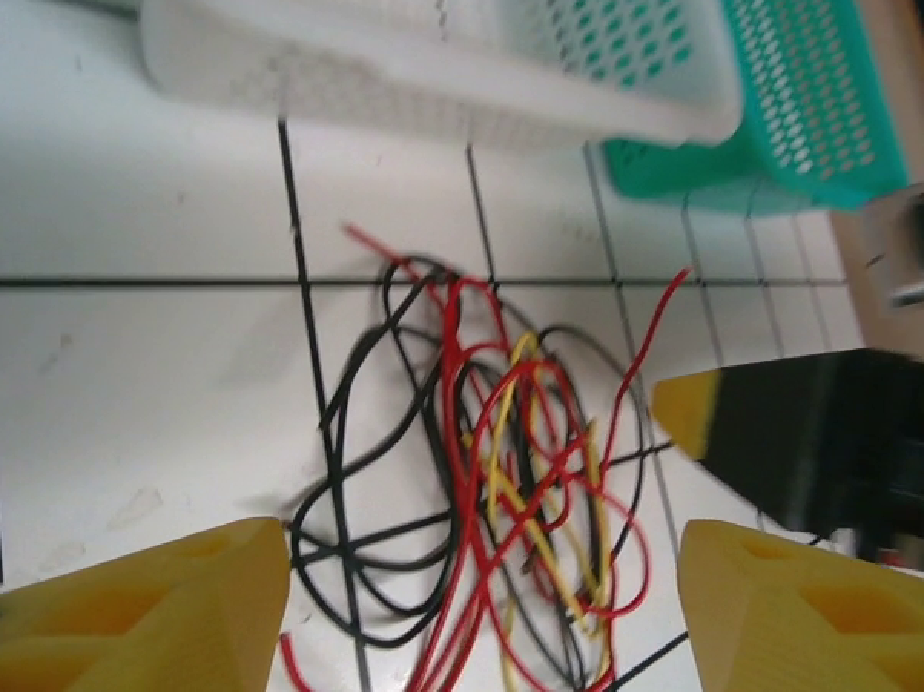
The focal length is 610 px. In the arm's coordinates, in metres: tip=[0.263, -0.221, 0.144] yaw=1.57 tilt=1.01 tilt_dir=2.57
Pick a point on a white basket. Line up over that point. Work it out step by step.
White basket: pixel (422, 74)
Where the gripper would land: (204, 540)
Error right in the image ≈ 0.007 m
Error up in the image ≈ 0.115 m
Image right, in the arm's axes = (cos(yaw), sin(yaw)) = (cos(1.57), sin(1.57)) = (0.001, 1.000)
Image up, in the arm's axes = (-sin(yaw), cos(yaw)) = (-1.000, 0.001)
Move = error right × image right + error up × image up = 0.007 × (0.001, 1.000) + 0.115 × (-1.000, 0.001) = (-0.115, 0.007) m
Goal = tip + move = (0.263, -0.221) + (-0.115, 0.007) = (0.148, -0.214) m
Length of the move = √((-0.115)² + 0.007²) = 0.115 m
Lined up before moving (within 0.02 m)? 0.115 ≥ 0.02, so no
